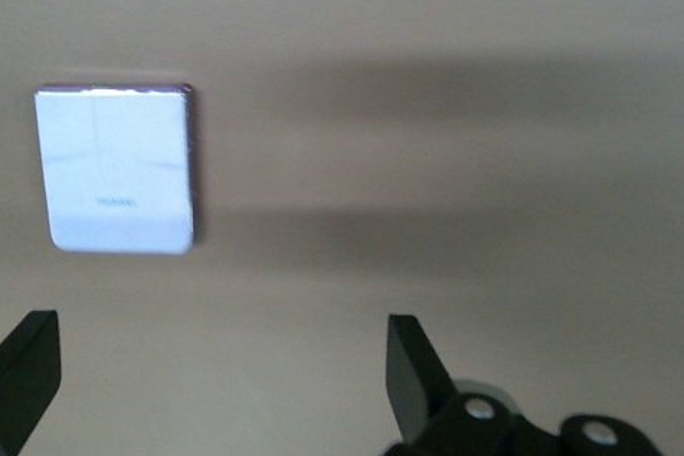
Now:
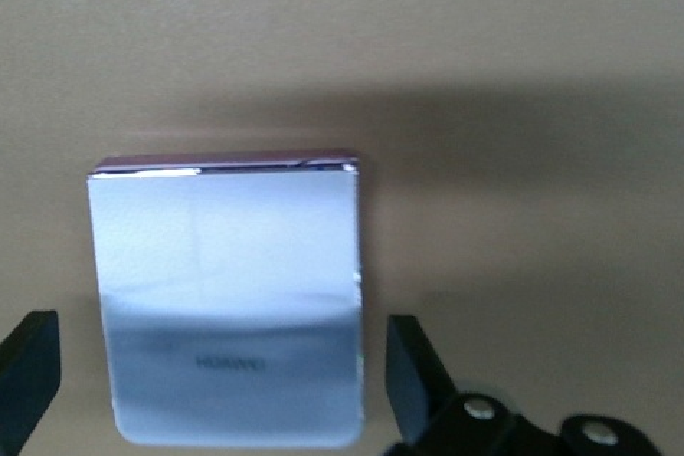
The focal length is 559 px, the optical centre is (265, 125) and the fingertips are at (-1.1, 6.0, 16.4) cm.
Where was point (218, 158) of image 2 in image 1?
[117, 86]
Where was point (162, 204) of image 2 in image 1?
[77, 112]
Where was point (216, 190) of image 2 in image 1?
[106, 105]
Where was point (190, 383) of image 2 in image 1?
[94, 212]
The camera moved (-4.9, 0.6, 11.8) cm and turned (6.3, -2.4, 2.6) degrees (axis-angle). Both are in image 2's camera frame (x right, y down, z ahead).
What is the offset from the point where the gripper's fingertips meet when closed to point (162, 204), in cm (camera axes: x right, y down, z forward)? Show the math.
Same point in image 1: (77, 112)
Lens distortion: small
Corrected for the turn = (77, 112) rotated by (-6.3, 2.4, -2.6) degrees = (103, 181)
Parallax in x = 103 − 162 = -59 px
Pixels from centre = 103 − 265 = -162 px
Depth = (focal length × move right − pixels from centre × move ahead) / parallax = (559 × (-4.9) − (-162) × 11.8) / (-59) = (-2739.1 − (-1911.6)) / (-59) = -827.5 / (-59) = 14.0 cm
Right of the camera = (x − centre x) × depth / focal length = (162 − 265) × 14.0 / 559 = -2.6 cm
Down from the camera = (y − centre y) × depth / focal length = (204 − 125) × 14.0 / 559 = 2.0 cm
Offset = (right, down, depth) − fingertips = (-2.6, 2.0, 14.0) − (-1.1, 6.0, 16.4) = (-1.5, -4.0, -2.4) cm
If I closed now, would that point be between the fingertips? no
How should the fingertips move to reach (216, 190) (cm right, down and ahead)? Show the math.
Same point in image 1: (106, 105)
Lens distortion: small
Corrected for the turn = (106, 105) rotated by (-6.3, 2.4, -2.6) degrees = (131, 173)
Parallax in x = 131 − 216 = -85 px
Pixels from centre = 131 − 265 = -134 px
Depth = (focal length × move right − pixels from centre × move ahead) / parallax = (559 × (-4.9) − (-134) × 11.8) / (-85) = (-2739.1 − (-1581.2)) / (-85) = -1157.9 / (-85) = 13.6 cm
Right of the camera = (x − centre x) × depth / focal length = (216 − 265) × 13.6 / 559 = -1.2 cm
Down from the camera = (y − centre y) × depth / focal length = (190 − 125) × 13.6 / 559 = 1.6 cm
Offset = (right, down, depth) − fingertips = (-1.2, 1.6, 13.6) − (-1.1, 6.0, 16.4) = (-0.1, -4.4, -2.8) cm
If I closed now, would that point be between the fingertips? no
